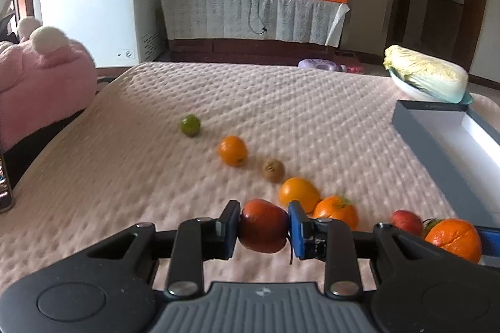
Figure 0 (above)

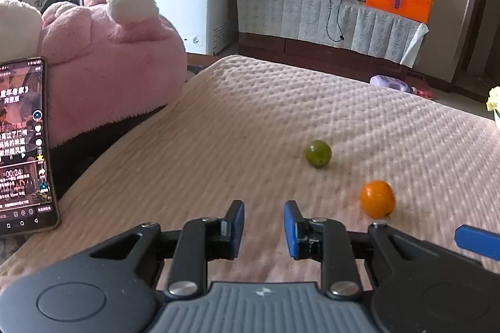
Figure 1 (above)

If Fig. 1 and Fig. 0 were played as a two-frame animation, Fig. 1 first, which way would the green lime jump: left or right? Left.
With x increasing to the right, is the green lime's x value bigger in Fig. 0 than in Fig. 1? No.
